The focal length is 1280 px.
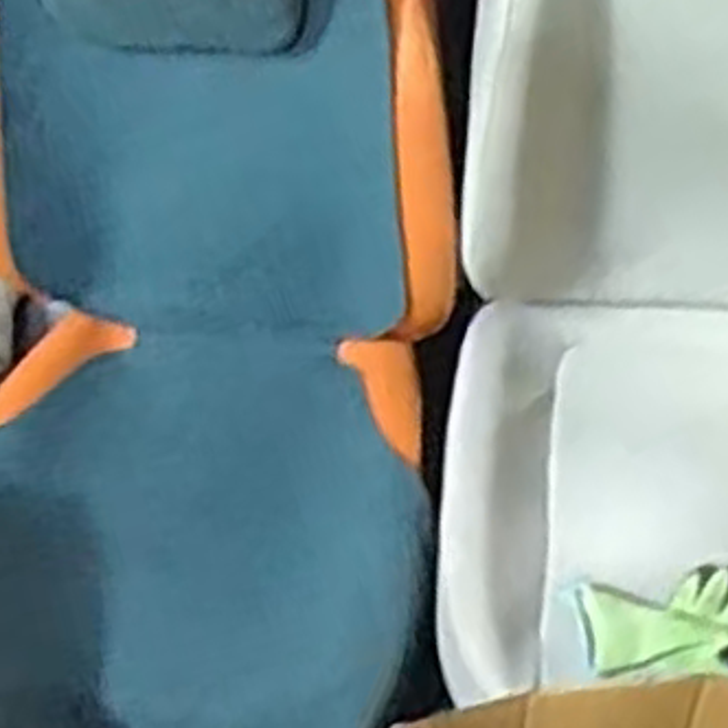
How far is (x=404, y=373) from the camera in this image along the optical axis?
5.084 feet

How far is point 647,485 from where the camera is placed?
129.2 centimetres

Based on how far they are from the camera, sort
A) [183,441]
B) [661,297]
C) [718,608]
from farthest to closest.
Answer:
[183,441], [661,297], [718,608]

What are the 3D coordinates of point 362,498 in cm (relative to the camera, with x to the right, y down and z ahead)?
(-0.2, 14.1, 137.5)

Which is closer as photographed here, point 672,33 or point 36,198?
point 672,33

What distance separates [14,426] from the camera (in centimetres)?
143.7

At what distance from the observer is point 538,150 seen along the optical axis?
48.48 inches

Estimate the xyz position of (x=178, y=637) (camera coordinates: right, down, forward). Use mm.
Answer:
(-187, 273, 1315)

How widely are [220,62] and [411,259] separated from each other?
0.306m

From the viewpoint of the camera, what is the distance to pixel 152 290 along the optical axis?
145.8 centimetres

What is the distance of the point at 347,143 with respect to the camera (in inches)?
51.05

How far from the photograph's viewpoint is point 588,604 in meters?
1.103

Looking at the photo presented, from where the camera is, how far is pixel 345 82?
4.035 feet

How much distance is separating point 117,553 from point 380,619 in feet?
0.966

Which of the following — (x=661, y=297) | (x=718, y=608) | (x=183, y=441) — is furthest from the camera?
(x=183, y=441)

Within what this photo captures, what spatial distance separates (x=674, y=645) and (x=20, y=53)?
2.701 feet

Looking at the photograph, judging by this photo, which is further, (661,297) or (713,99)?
(661,297)

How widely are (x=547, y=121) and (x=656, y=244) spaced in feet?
0.559

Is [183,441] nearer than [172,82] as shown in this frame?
No

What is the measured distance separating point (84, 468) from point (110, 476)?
0.034 metres

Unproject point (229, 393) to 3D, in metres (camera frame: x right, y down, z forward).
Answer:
(-0.153, 0.033, 1.457)

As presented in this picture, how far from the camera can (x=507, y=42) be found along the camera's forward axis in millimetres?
1112

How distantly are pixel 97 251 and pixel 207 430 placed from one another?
0.786 ft
